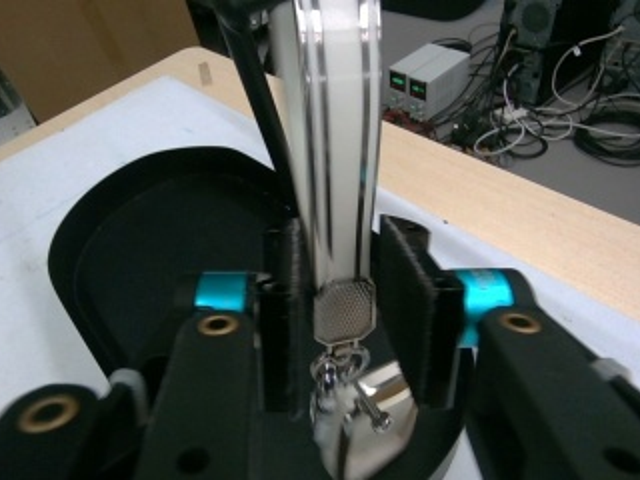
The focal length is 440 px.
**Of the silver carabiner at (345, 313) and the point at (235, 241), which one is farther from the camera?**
point at (235, 241)

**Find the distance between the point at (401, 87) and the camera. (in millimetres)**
1479

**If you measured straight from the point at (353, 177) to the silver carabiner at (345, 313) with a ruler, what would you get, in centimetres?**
3.0

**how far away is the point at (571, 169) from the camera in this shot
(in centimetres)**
126.8

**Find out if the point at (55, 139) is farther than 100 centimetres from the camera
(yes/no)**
No

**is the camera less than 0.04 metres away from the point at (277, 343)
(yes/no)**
No

